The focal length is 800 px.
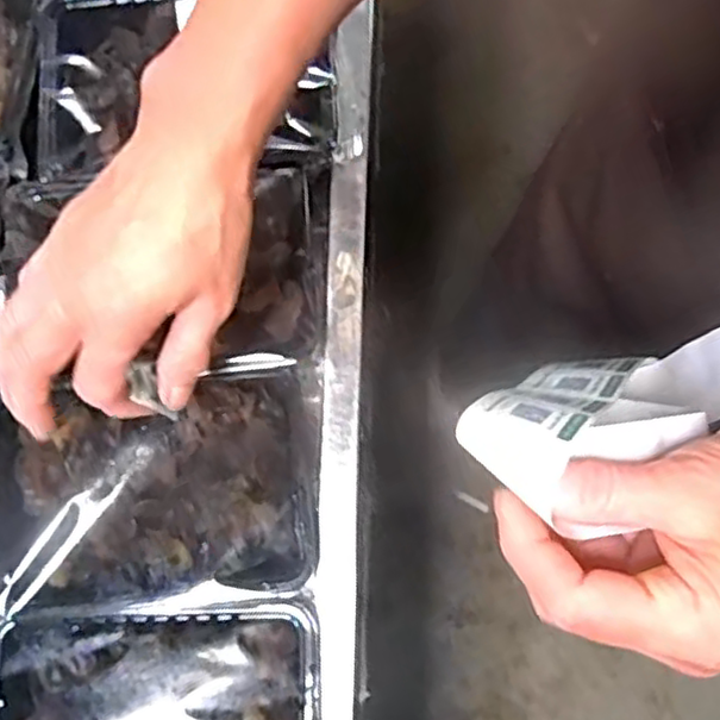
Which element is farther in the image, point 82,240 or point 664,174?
point 664,174

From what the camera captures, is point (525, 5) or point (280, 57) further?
point (525, 5)

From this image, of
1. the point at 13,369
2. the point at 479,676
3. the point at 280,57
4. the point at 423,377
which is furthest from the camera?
the point at 423,377

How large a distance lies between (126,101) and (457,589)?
0.95 meters

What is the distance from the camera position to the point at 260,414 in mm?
439

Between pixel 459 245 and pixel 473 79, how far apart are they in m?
0.28

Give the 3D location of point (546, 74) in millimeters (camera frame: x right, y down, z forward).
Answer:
(326, -497, 1413)

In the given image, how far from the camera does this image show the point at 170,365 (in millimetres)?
368

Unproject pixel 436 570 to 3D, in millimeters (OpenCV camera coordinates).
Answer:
(119, 330, 1241)

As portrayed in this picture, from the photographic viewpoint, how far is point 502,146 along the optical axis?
4.602ft

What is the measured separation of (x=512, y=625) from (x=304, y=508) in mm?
845

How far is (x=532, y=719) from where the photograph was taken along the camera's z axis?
1.17 meters

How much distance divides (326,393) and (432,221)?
0.99 meters

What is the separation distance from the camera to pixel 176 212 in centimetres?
33.1

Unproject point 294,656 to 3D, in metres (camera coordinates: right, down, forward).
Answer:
(-0.034, 0.156, 0.417)

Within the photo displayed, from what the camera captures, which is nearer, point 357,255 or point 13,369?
point 13,369

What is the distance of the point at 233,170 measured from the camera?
0.33 meters

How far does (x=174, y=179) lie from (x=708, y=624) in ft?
0.83

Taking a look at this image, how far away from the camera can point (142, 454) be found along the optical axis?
0.42 meters

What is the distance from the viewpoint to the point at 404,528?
1.27m

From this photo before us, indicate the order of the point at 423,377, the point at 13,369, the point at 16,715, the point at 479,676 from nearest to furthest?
the point at 13,369
the point at 16,715
the point at 479,676
the point at 423,377

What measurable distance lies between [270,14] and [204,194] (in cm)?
7.5

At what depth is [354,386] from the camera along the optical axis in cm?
44.2
